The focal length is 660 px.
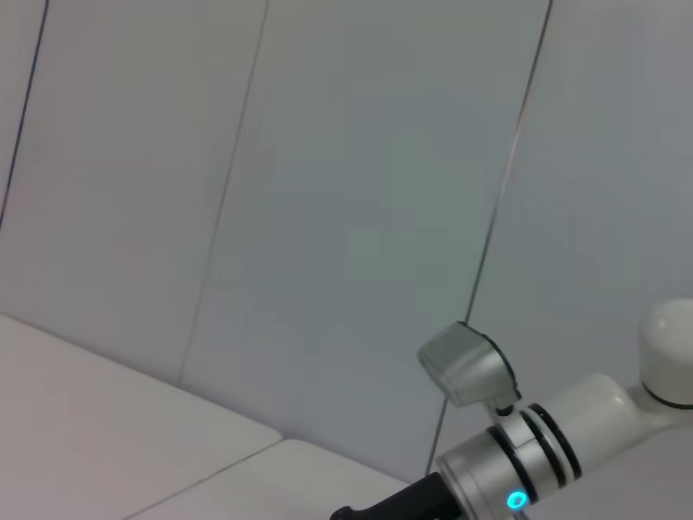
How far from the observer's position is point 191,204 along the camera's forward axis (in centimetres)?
99.3

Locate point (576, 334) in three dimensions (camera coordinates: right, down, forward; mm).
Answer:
(282, 83, 791)

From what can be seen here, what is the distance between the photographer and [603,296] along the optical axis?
78.1 cm

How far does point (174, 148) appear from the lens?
100.4 centimetres

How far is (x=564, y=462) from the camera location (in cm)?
46.3

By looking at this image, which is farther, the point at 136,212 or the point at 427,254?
the point at 136,212

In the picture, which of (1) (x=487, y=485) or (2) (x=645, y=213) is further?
(2) (x=645, y=213)

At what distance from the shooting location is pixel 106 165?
3.439 ft

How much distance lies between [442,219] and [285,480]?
37.4 centimetres

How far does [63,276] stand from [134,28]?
0.409 m

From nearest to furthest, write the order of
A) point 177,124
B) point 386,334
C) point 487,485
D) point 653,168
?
1. point 487,485
2. point 653,168
3. point 386,334
4. point 177,124

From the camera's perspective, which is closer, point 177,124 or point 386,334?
point 386,334

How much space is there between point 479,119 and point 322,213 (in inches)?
9.55

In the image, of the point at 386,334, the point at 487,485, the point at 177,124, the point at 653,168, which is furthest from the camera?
the point at 177,124

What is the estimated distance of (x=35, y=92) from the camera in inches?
43.07

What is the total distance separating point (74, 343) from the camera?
106.1 centimetres

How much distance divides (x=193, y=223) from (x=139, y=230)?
0.320 feet

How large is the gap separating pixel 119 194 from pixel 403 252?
47.1 centimetres

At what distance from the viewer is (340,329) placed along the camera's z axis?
902 millimetres

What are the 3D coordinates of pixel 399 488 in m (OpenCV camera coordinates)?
(0.075, 0.281, 0.833)

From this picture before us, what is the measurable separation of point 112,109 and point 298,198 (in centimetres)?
35.4

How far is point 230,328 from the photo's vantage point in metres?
0.966

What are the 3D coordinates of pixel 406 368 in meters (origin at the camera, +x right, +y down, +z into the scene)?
(0.088, 0.137, 0.867)
